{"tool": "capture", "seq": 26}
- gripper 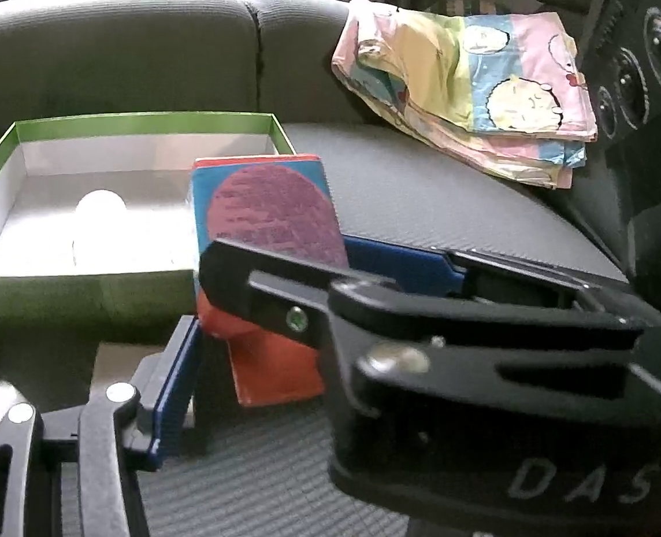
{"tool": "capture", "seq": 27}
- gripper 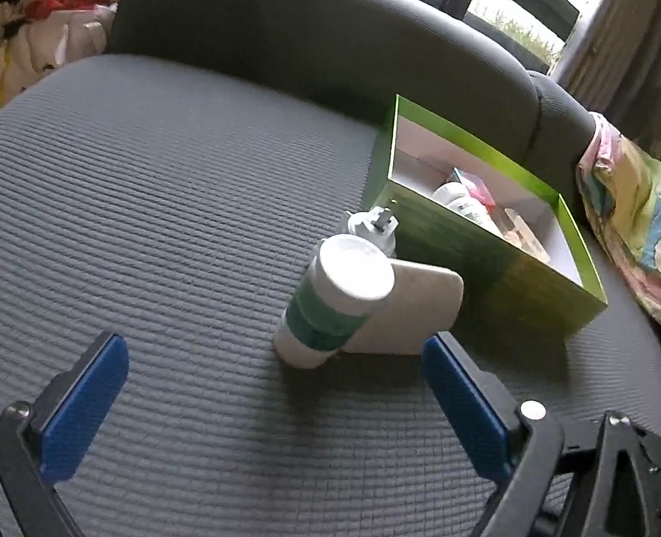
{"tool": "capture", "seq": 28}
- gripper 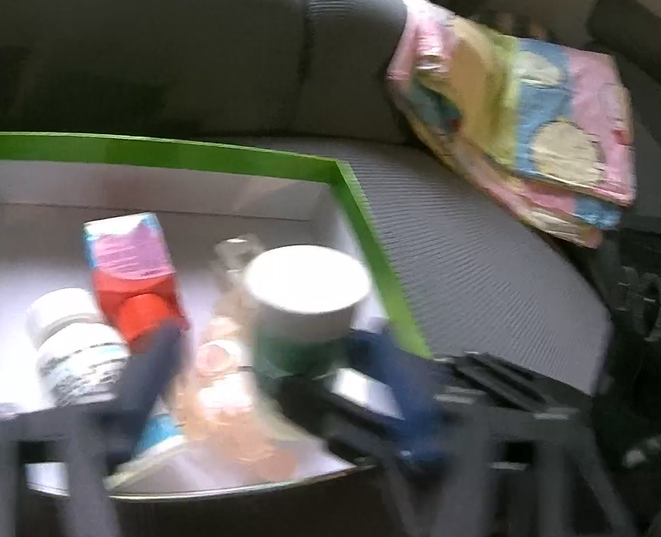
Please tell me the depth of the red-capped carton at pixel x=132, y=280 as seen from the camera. ~17.2 centimeters
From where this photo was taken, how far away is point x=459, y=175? ~54.8 centimeters
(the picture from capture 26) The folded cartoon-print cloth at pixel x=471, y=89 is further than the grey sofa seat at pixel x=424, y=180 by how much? ~16.2 centimeters
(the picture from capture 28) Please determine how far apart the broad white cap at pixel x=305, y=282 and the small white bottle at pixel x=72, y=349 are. ~11.0 centimeters
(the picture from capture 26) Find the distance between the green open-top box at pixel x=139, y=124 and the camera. ~28.3 centimeters
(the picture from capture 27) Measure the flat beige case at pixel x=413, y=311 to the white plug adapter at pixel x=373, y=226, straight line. ~6.1 centimeters
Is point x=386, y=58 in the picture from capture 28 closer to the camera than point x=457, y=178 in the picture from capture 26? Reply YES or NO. YES
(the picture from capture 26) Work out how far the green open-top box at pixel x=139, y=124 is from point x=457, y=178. ~45.6 centimeters
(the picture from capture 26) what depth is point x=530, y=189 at ~62.7 centimeters
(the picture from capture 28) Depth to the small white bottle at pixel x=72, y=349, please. ~12.4 centimeters
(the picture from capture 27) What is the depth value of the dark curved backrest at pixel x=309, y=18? ~43.1 centimeters
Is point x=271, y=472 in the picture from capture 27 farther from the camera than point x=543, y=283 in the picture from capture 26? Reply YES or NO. YES
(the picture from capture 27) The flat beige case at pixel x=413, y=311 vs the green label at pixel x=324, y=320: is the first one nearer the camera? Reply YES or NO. NO
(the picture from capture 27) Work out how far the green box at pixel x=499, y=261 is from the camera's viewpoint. ~27.5 centimeters
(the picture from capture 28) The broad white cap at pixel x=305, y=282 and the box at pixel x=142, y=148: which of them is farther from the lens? The box
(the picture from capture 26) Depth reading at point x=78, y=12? ~28.8 centimeters
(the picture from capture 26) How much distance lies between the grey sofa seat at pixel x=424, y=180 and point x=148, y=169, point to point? ~35.9 centimeters
